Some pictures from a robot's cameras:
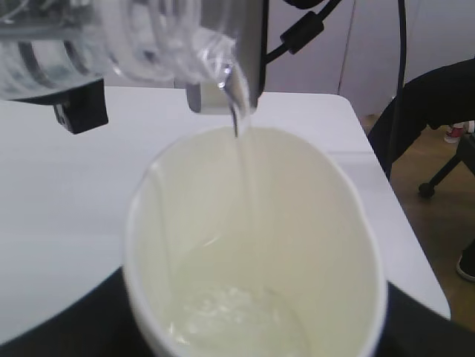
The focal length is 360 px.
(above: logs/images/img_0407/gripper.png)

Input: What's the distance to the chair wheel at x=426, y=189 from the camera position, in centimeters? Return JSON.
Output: {"value_cm": 130.4}
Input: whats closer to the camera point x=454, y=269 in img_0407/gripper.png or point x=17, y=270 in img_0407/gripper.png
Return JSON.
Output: {"value": "point x=17, y=270 in img_0407/gripper.png"}
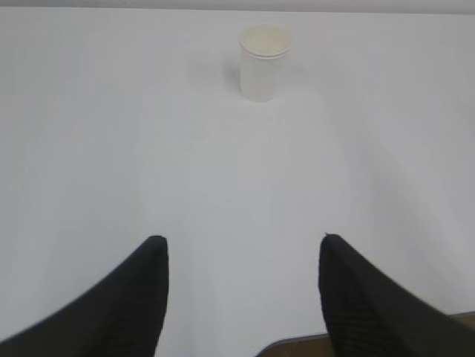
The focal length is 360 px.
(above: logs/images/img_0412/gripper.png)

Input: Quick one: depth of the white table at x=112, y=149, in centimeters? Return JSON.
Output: {"value_cm": 44.6}
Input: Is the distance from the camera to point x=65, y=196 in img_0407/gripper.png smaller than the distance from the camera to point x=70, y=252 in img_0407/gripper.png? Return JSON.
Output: {"value": false}
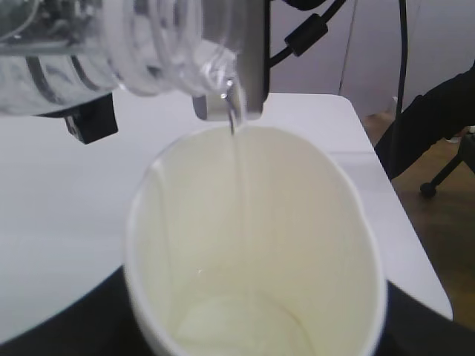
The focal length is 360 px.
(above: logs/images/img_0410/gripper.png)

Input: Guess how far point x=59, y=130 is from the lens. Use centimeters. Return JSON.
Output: {"value_cm": 45.2}
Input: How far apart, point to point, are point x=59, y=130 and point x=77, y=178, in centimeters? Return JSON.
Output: {"value_cm": 11.4}
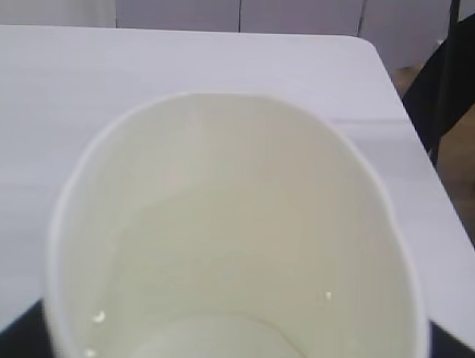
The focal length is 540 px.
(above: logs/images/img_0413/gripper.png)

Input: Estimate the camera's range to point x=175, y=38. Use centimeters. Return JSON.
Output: {"value_cm": 53.7}
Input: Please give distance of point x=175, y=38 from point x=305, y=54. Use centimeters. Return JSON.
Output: {"value_cm": 13.2}
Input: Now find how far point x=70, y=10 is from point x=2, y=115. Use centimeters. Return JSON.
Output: {"value_cm": 90.9}
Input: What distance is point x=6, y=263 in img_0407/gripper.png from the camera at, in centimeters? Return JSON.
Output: {"value_cm": 27.8}
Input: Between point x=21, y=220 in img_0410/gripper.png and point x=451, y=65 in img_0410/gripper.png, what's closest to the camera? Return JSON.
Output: {"value": "point x=21, y=220 in img_0410/gripper.png"}
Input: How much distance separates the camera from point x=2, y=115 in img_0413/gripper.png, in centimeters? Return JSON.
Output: {"value_cm": 40.9}
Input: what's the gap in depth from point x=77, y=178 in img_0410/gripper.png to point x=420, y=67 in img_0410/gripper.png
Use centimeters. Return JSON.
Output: {"value_cm": 128.3}
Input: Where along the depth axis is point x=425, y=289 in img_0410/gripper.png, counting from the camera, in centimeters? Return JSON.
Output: {"value_cm": 26.0}
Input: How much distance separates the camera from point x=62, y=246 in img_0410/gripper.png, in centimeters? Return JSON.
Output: {"value_cm": 29.3}
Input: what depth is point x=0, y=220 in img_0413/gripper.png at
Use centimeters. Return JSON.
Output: {"value_cm": 31.5}
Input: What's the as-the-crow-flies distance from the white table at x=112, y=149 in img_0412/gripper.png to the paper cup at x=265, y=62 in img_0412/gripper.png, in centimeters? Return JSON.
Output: {"value_cm": 21.8}
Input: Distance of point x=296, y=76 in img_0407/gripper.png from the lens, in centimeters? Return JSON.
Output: {"value_cm": 168.6}
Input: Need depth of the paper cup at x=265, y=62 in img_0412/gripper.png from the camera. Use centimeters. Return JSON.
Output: {"value_cm": 46.3}
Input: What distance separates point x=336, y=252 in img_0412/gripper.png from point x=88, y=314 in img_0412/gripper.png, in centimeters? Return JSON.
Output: {"value_cm": 6.6}
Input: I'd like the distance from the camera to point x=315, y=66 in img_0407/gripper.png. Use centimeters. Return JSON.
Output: {"value_cm": 166.0}
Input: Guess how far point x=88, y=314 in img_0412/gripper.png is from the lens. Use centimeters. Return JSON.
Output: {"value_cm": 7.5}
